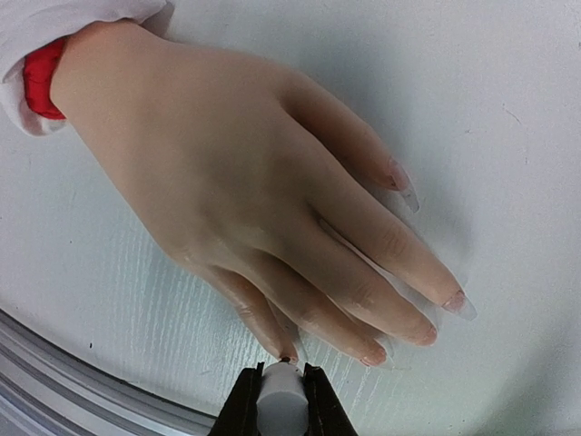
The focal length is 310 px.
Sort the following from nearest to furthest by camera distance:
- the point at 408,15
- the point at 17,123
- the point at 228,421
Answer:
the point at 228,421 < the point at 17,123 < the point at 408,15

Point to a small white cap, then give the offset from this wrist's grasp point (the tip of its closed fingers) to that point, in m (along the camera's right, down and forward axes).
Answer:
[280, 389], offset (-0.003, -0.007, -0.020)

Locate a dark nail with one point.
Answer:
(289,360)

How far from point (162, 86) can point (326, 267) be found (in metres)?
0.086

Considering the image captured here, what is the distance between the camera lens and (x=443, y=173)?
12.8 centimetres

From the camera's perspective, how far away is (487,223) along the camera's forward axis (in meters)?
0.128

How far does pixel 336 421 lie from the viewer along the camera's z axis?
65 mm

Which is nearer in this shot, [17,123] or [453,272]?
[17,123]

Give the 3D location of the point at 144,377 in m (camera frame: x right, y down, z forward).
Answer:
(-0.076, 0.086, 0.144)

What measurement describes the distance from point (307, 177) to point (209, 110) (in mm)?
40

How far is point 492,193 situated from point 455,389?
10.5cm

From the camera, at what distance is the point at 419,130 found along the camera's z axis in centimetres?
12.7

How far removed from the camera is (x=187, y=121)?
0.099 metres

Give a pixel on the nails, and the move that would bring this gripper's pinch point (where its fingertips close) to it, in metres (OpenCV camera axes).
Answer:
[458, 303], offset (0.068, -0.017, 0.015)

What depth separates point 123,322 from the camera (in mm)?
142

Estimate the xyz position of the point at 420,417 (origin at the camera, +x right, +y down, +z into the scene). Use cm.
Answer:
(7.5, 10.9, 13.6)

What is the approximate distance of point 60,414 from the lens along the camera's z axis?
0.139 metres

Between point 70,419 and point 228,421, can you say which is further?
point 70,419

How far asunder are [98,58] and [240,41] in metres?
0.065

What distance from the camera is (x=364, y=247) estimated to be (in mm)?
105
